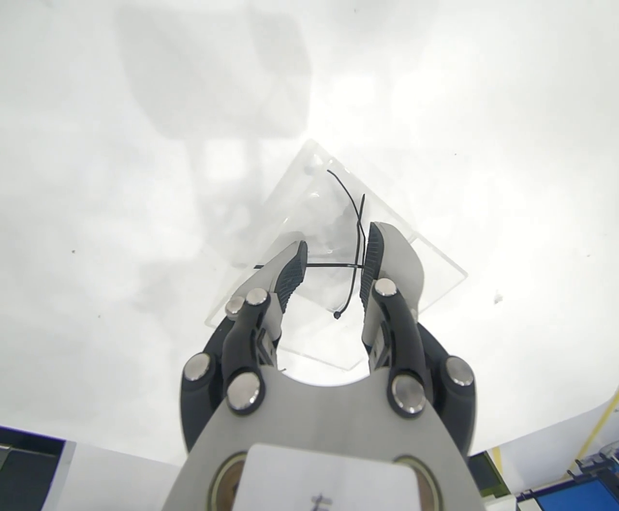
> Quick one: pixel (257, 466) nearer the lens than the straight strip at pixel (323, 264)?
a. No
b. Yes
b.
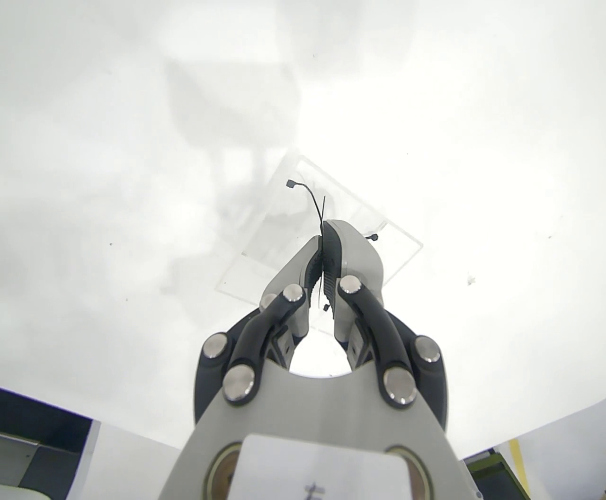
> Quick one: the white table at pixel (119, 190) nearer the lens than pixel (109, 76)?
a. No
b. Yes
a.
